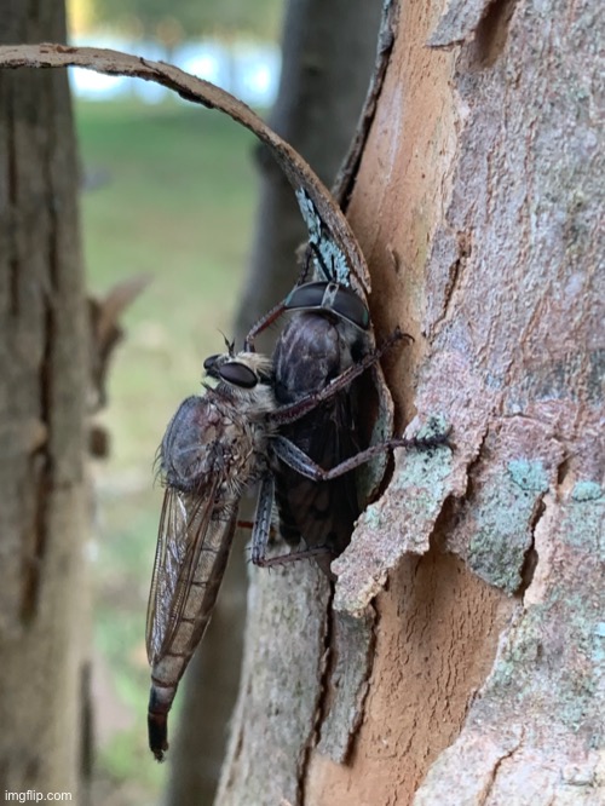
Query: Seen from the camera, which is farther off, the surface at (454, 547) or the robber fly? Answer in a sentence.
Result: I think the robber fly.
Query: Out of the surface at (1, 554) and the surface at (450, 286), which is closer in? Answer in a sentence.
Result: The surface at (450, 286) sits closer.
Query: I need the actual distance from the robber fly @ (212, 498) to the surface at (450, 286), not the on-screen one. Tell me briefly.
Result: Roughly 3.5 centimeters.
Query: The surface at (558, 115): more than 5 centimeters from the lens or not? (yes/no)
Result: yes
Query: How far do you reckon the surface at (454, 547) is from the surface at (558, 115)? Tell me briefly.
Result: Just about 2.9 centimeters.
